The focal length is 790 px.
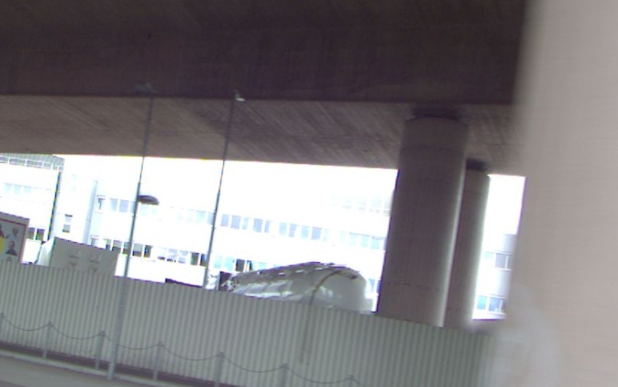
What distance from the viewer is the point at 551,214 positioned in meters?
3.66

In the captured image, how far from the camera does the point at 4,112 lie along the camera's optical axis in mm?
33060

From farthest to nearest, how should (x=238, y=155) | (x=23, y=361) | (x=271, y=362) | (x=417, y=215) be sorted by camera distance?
(x=238, y=155) → (x=417, y=215) → (x=271, y=362) → (x=23, y=361)

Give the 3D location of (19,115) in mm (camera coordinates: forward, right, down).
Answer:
(33126, -12339, -3237)

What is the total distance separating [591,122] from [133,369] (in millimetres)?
19999

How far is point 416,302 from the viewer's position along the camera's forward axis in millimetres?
23224

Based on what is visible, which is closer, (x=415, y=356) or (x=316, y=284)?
(x=415, y=356)

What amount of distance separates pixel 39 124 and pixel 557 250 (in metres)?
33.2

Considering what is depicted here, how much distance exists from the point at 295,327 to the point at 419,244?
171 inches

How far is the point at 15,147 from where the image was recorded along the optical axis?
39.0 meters

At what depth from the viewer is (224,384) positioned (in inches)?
857

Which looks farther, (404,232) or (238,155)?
(238,155)

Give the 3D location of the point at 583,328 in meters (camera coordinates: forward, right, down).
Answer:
(3.31, 1.09, 0.53)

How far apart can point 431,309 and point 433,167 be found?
396 centimetres

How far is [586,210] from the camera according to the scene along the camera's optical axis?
3464 millimetres

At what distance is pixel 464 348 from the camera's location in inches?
883

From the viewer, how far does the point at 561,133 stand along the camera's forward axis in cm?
376

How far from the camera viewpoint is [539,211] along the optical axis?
3754 millimetres

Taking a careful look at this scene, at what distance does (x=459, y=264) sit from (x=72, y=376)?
15.6 meters

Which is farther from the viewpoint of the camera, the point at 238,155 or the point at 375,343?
the point at 238,155

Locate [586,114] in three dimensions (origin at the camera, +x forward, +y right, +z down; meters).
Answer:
(3.62, 1.15, -0.30)

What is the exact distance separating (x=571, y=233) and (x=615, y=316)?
424 mm

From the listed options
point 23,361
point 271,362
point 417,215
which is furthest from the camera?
point 417,215
